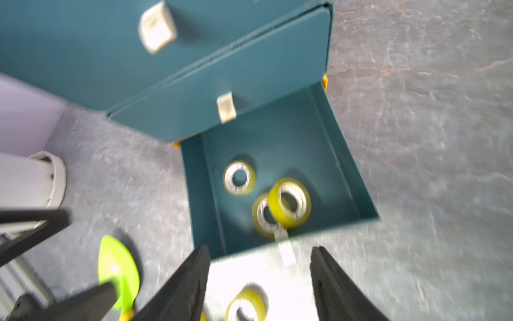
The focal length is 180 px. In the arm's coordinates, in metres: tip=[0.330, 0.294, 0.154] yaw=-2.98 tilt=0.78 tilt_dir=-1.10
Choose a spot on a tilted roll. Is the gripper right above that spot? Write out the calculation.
Tilted roll: at (275, 206)
Going straight down, the gripper lands at: (288, 232)
Gap right in the picture ≈ -0.011 m
Gap up in the picture ≈ 0.027 m
Picture right, in the arm's axes = (cos(yaw), sin(yaw)) = (cos(-2.98), sin(-2.98)) = (-0.987, -0.161)
Picture up, in the arm's axes = (-sin(yaw), cos(yaw)) = (0.161, -0.987)
Move = gap right × picture right + gap up × picture up = -0.011 × (-0.987, -0.161) + 0.027 × (0.161, -0.987) = (0.015, -0.025) m
Goal = tip + move = (0.330, 0.294) + (0.015, -0.025) = (0.345, 0.269) m
Length of the move = √(0.015² + (-0.025)²) = 0.029 m
Lined up (within 0.02 m)? 0.029 ≥ 0.02, so no
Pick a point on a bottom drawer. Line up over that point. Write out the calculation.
Bottom drawer: at (305, 139)
Going straight down, the gripper lands at: (288, 232)
Gap right in the picture ≈ 0.025 m
Gap up in the picture ≈ 0.109 m
Picture right, in the arm's axes = (cos(yaw), sin(yaw)) = (cos(-2.98), sin(-2.98)) = (-0.987, -0.161)
Picture up, in the arm's axes = (-sin(yaw), cos(yaw)) = (0.161, -0.987)
Move = gap right × picture right + gap up × picture up = 0.025 × (-0.987, -0.161) + 0.109 × (0.161, -0.987) = (-0.007, -0.112) m
Goal = tip + move = (0.330, 0.294) + (-0.007, -0.112) = (0.323, 0.182) m
Length of the move = √((-0.007)² + (-0.112)²) = 0.112 m
Lined up before moving (within 0.02 m)? 0.112 ≥ 0.02, so no
